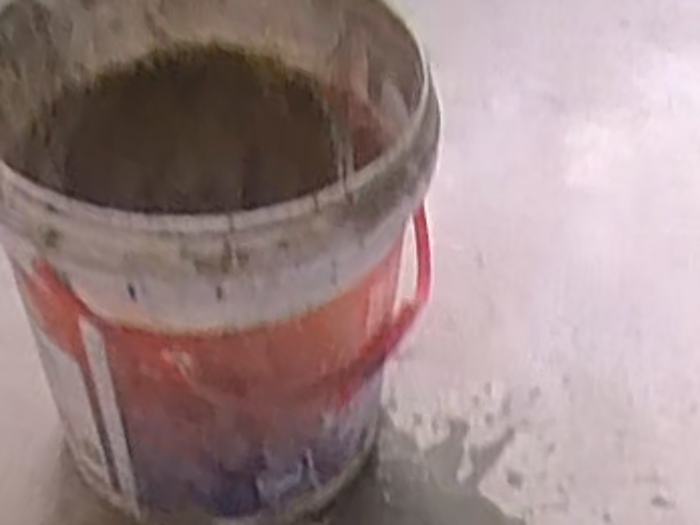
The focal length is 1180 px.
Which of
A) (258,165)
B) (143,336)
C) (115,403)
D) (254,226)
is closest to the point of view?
(254,226)

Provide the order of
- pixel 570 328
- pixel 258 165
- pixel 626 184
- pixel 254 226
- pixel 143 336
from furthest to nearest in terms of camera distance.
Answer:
pixel 626 184 → pixel 570 328 → pixel 258 165 → pixel 143 336 → pixel 254 226

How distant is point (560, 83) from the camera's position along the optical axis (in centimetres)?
123.0

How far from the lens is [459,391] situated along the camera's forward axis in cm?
100.3

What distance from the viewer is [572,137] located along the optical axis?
1220 mm

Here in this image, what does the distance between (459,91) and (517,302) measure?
0.258m

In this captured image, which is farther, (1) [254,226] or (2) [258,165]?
(2) [258,165]

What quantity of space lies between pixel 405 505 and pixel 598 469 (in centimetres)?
17.1

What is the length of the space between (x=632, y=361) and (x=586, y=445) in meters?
0.098

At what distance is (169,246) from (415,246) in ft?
0.789

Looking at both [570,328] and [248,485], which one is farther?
[570,328]

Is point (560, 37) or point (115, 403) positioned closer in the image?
point (115, 403)

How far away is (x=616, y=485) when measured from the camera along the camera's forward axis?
3.147ft

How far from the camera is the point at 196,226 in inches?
25.25

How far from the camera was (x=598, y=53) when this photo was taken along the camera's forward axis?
1.248m

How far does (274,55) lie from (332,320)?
23.8 centimetres

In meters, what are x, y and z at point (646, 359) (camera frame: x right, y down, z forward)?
(0.265, 0.086, 1.034)

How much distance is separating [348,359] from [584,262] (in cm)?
38.4

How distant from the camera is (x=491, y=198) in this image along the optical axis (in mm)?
1153

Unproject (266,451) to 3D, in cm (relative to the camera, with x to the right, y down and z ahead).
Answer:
(-5.8, 13.2, 82.3)

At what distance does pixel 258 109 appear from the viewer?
87.6 centimetres

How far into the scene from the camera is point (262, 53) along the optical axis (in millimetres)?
886

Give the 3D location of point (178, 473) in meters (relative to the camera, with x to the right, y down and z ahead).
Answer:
(-0.121, 0.149, 0.836)
